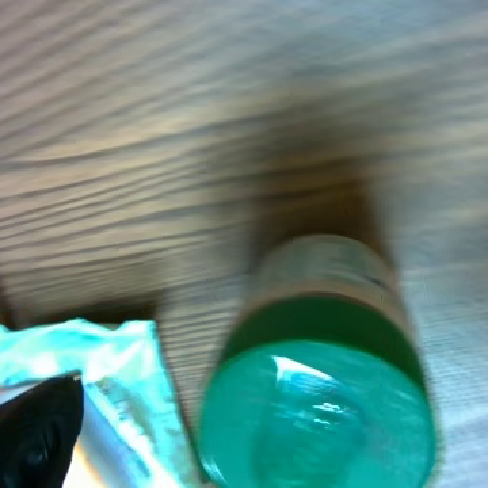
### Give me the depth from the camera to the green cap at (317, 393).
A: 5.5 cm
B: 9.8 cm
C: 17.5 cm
B

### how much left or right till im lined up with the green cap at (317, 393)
Right 0.7 cm.

